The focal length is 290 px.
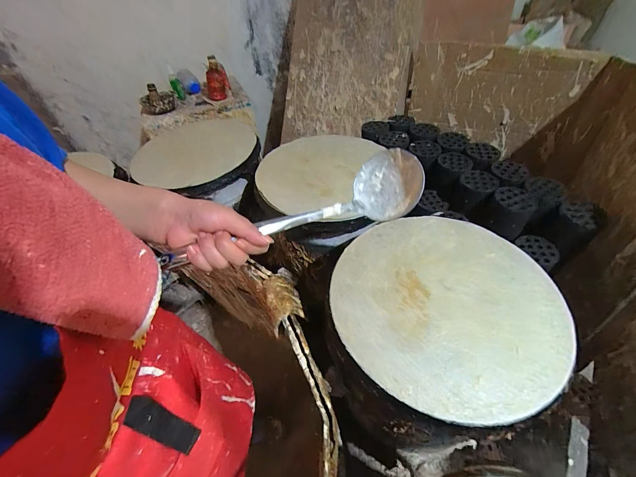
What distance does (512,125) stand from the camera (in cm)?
122.4

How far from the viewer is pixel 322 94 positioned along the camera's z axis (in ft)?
4.711

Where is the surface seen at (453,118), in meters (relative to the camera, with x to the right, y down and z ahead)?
(0.614, -0.542, 1.314)

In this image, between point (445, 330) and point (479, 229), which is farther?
point (479, 229)

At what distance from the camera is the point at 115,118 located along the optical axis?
1.648m

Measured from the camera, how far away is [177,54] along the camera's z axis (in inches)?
56.32

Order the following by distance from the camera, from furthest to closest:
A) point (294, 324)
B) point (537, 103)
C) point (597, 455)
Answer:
1. point (537, 103)
2. point (597, 455)
3. point (294, 324)

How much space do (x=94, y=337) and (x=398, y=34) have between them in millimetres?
1340

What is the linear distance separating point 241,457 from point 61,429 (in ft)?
1.923

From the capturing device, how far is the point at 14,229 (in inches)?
6.13

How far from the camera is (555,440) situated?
1048 millimetres

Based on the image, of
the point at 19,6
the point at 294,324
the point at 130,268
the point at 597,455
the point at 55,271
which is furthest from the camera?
the point at 19,6

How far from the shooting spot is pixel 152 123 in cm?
112.7

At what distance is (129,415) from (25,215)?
0.260 metres

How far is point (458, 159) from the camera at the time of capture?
91.1 cm

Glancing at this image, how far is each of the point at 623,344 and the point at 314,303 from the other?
1.094 meters

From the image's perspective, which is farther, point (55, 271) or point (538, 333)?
point (538, 333)

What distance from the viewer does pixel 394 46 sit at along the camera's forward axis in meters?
1.177

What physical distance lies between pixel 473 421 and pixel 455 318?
0.466 ft

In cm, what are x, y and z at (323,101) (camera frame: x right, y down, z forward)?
(2.5, -68.1, 144.1)

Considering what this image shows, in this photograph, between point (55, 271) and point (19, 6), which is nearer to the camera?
point (55, 271)

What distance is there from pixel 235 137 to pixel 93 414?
108.1cm

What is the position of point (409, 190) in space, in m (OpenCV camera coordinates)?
(0.118, -0.062, 0.376)
